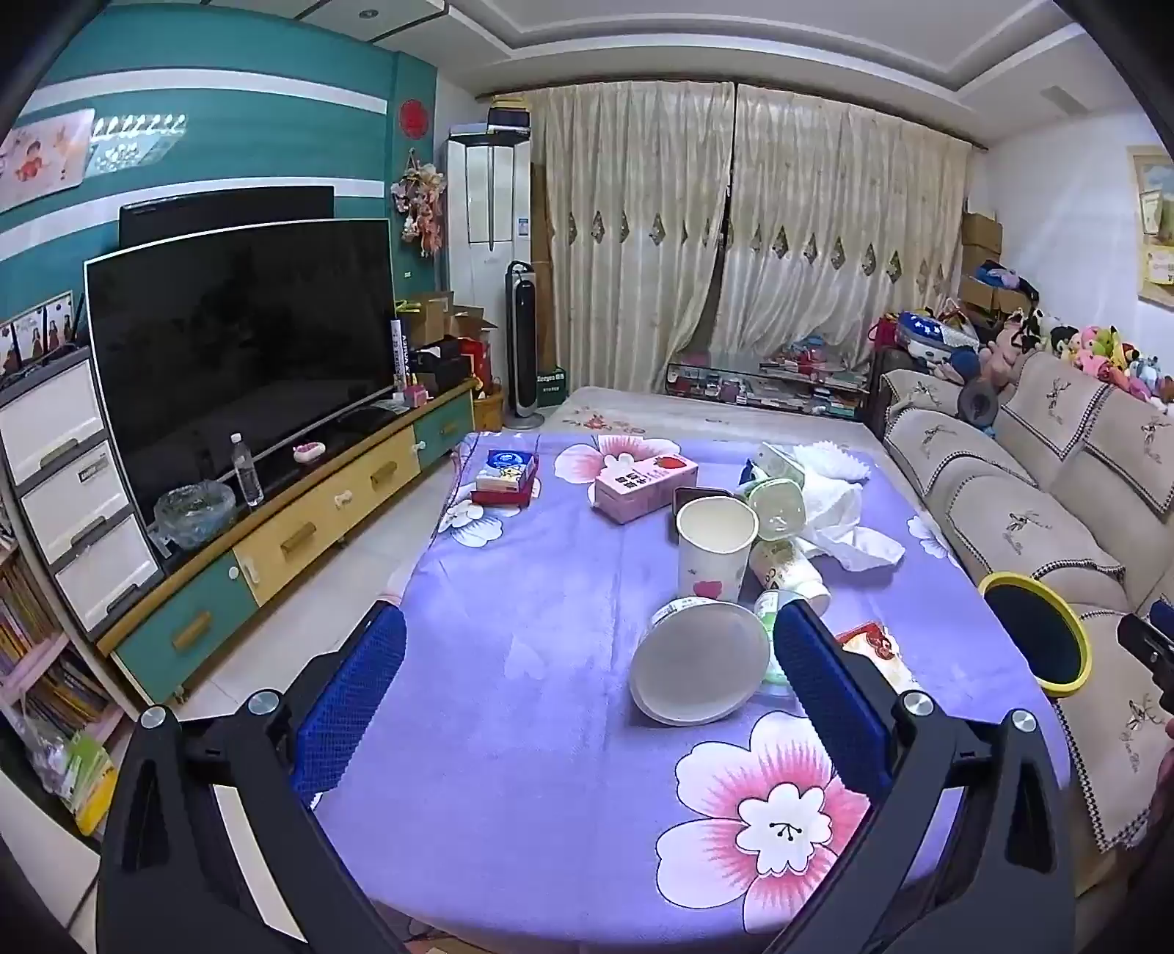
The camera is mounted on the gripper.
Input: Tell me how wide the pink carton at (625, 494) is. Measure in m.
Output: 0.059 m
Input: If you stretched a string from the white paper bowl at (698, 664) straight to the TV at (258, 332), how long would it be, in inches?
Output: 69.0 in
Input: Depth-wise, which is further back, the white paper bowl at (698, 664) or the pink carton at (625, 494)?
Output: the pink carton
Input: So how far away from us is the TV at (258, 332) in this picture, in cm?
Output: 128.0 cm
